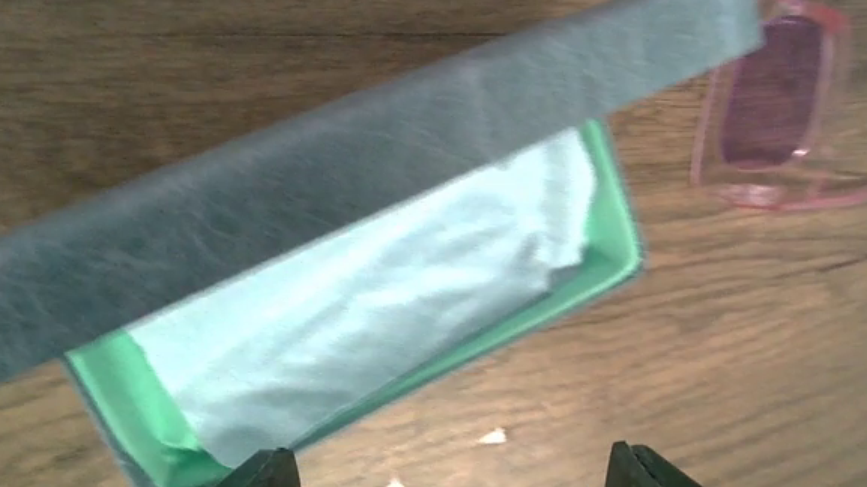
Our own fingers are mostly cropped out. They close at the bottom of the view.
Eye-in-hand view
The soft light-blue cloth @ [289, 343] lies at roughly 0.168 m from the camera.
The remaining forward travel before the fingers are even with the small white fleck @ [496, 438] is 0.085 m.
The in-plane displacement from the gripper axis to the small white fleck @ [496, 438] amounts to 0.015 m to the right and 0.065 m down.
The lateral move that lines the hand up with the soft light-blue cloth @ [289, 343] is 0.047 m to the left.
